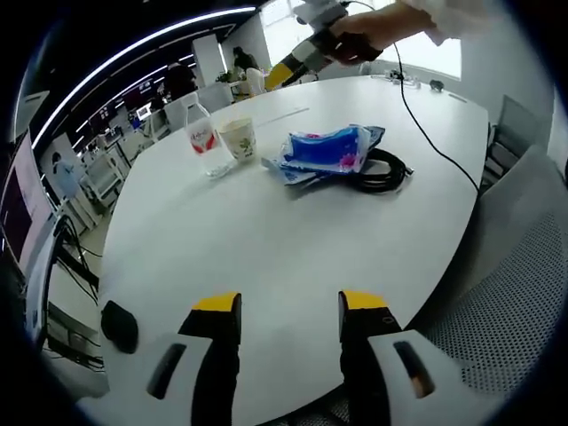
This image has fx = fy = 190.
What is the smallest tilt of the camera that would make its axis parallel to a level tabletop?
45°.
